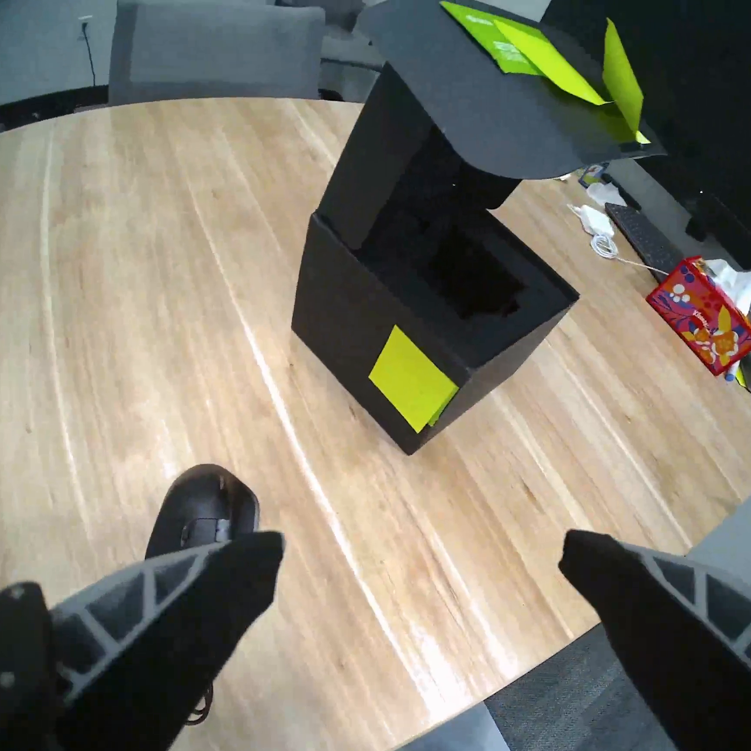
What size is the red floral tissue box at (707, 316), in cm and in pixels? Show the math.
Real size ≈ 22.5 cm
Opposite edges: (669, 275), (744, 356)
Size in the image = √((744 − 669)² + (356 − 275)²) = 110 px
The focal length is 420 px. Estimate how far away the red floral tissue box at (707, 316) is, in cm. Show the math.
Distance = focal length × real size / size in the image = 420 × 22.5 / 110 = 85.9 cm
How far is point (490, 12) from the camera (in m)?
0.241
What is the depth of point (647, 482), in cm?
58.4
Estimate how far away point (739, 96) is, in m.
0.813
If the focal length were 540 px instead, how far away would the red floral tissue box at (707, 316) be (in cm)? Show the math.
Distance = focal length × real size / size in the image = 540 × 22.5 / 110 = 110.5 cm
